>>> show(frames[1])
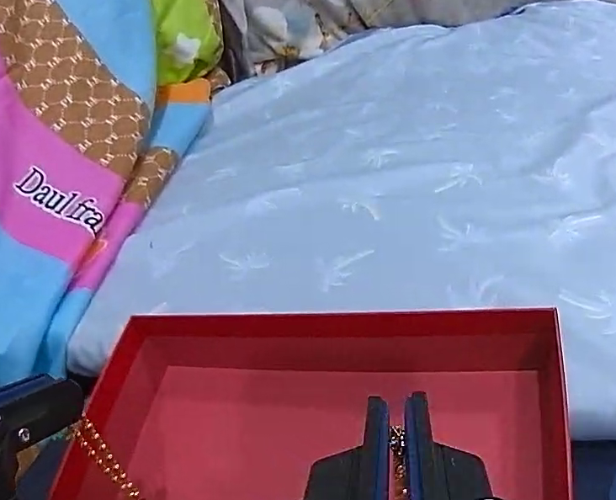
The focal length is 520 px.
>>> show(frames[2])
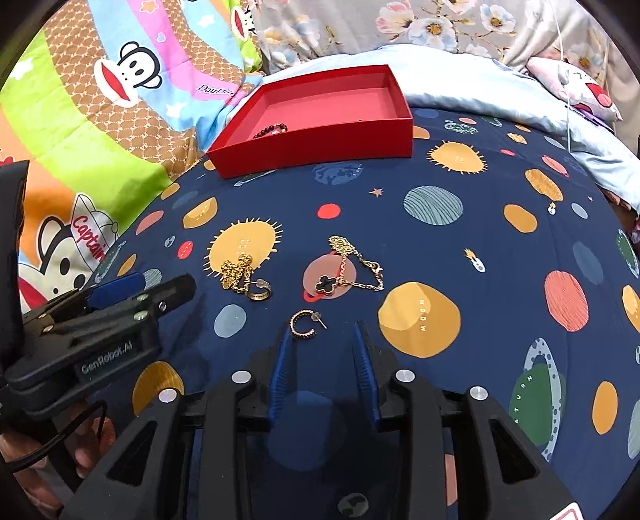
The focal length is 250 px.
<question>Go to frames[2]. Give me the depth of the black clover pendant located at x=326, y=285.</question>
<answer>15.7 cm</answer>
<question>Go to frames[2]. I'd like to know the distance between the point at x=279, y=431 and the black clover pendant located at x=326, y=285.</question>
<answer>9.2 cm</answer>
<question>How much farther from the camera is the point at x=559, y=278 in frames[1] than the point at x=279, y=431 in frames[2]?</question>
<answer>20.4 cm</answer>
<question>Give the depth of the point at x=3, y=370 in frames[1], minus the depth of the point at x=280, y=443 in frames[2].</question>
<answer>24.8 cm</answer>
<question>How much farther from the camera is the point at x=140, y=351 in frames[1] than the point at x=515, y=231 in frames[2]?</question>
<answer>16.1 cm</answer>
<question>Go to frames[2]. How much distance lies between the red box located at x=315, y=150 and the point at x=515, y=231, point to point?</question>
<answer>21.1 cm</answer>
